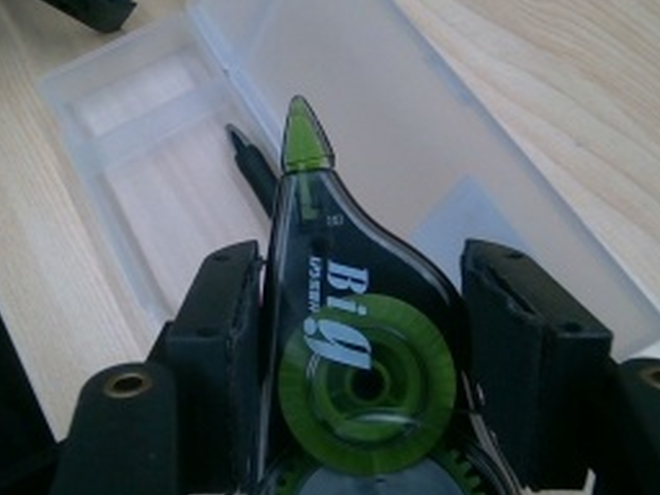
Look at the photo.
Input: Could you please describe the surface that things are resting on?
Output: They are on a light-coloured surface with a wood-grain pattern.
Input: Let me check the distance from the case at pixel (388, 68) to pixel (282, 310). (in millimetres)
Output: 189
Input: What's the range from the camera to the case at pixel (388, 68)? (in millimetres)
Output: 250
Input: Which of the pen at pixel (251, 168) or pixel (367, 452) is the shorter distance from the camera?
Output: pixel (367, 452)
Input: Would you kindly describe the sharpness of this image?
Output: The image is somewhat soft and grainy, though the main objects are still easy to make out.
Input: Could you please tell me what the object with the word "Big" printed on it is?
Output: A correction tape dispenser
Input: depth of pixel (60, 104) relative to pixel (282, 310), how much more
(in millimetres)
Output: 160
